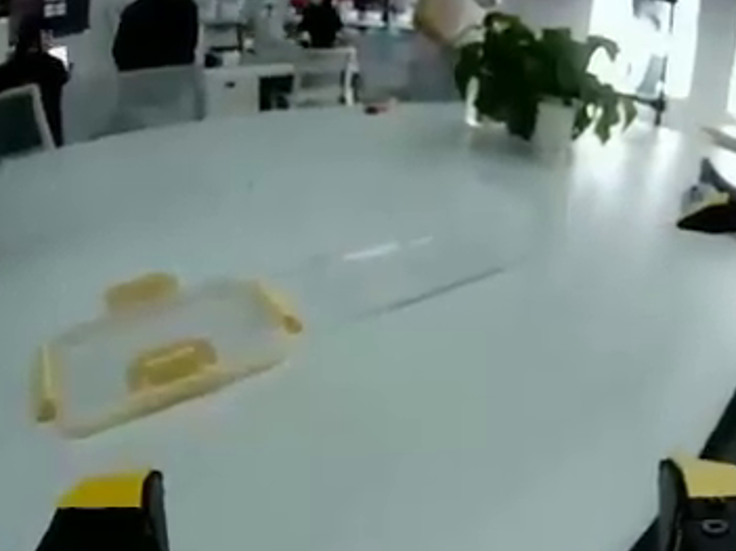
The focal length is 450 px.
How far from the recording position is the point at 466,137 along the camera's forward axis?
0.94 m

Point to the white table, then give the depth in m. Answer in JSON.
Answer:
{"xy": [422, 432], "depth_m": 0.241}

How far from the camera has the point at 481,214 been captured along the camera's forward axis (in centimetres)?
52.9

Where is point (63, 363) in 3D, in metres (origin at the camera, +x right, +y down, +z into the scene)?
(-0.224, 0.064, 0.266)

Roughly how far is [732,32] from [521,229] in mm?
5787

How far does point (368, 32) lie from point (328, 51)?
141.5cm

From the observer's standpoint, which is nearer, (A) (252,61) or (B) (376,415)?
(B) (376,415)

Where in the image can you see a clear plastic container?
(162,355)

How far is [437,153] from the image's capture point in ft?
2.57

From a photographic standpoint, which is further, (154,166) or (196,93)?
(196,93)

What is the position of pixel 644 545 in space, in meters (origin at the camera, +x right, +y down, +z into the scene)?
(0.135, 0.139, 0.161)

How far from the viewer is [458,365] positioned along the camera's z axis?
0.29 meters

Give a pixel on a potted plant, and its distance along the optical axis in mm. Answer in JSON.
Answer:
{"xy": [539, 86], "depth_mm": 731}

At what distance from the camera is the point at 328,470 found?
0.710 ft

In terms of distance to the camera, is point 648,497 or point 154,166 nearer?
point 648,497

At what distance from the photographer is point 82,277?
1.218 ft

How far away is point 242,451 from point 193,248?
0.861 feet

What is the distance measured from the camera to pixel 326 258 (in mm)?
416

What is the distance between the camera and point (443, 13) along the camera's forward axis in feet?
4.86

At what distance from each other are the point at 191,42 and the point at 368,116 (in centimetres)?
171.6
